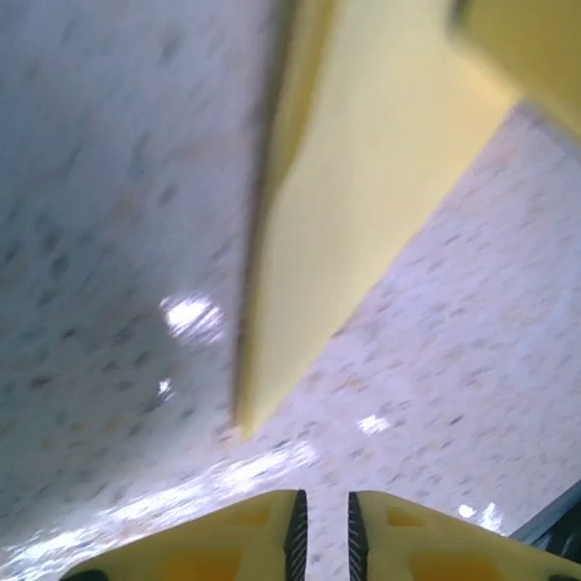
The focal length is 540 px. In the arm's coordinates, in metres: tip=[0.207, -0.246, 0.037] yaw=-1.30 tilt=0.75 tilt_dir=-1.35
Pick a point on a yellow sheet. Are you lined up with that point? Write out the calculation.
Yellow sheet: pixel (400, 107)
Where the gripper would land if it went straight down: (231, 431)
Offset right in the image ≈ 0.046 m
Offset up in the image ≈ 0.060 m
Image right, in the arm's axes = (cos(yaw), sin(yaw)) = (cos(-1.30), sin(-1.30)) = (0.267, -0.964)
Image up, in the arm's axes = (-sin(yaw), cos(yaw)) = (0.964, 0.267)
Move = offset right · image right + offset up · image up = 0.046 · (0.267, -0.964) + 0.060 · (0.964, 0.267) = (0.070, -0.028) m
Goal = tip + move = (0.207, -0.246) + (0.070, -0.028) = (0.277, -0.274) m
Distance to move = √(0.070² + (-0.028)²) = 0.075 m
Lined up (within 0.02 m)? 0.075 ≥ 0.02, so no
